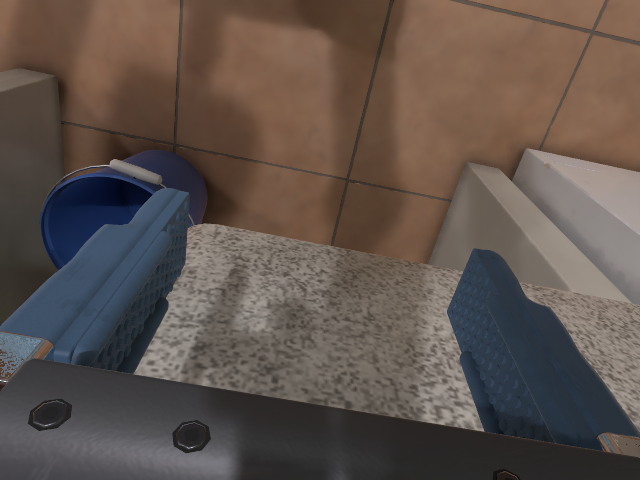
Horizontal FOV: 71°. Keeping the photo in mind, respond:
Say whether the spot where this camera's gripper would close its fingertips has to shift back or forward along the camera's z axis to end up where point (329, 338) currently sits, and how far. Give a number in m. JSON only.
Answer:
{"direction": "forward", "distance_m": 0.155}

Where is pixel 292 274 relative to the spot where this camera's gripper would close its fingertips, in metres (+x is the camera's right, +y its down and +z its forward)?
(-0.025, 0.023, 0.215)

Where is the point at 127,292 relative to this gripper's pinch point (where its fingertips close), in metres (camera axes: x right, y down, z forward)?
(-0.044, 0.006, -0.058)

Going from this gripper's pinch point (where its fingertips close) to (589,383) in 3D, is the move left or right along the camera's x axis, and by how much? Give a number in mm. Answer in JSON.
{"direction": "right", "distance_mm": 57}

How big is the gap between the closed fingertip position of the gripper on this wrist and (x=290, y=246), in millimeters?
257

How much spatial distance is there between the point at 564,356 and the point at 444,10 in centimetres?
91.2

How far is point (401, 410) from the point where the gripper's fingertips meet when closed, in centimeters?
15.4

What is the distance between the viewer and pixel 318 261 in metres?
0.395

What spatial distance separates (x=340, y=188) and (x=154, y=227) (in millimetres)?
936

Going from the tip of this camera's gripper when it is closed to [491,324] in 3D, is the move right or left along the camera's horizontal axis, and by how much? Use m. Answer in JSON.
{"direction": "right", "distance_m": 0.047}

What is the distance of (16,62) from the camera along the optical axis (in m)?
0.929

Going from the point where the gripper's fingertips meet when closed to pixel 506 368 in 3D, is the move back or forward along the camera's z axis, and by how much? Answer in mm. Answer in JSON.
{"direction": "back", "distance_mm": 38}

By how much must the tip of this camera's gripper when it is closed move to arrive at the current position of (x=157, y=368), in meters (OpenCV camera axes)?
(-0.096, 0.068, 0.102)

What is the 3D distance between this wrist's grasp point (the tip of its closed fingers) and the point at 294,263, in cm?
23.2

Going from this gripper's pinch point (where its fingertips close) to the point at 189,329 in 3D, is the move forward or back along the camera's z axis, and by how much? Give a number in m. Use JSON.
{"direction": "forward", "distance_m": 0.135}

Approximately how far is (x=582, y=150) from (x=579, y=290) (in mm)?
561

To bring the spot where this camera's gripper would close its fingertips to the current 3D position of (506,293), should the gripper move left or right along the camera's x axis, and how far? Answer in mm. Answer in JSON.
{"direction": "right", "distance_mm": 51}

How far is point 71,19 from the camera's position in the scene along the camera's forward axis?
2.912 ft

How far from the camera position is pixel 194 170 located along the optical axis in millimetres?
1011

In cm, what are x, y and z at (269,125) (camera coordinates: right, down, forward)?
(-11.1, -25.2, 97.8)
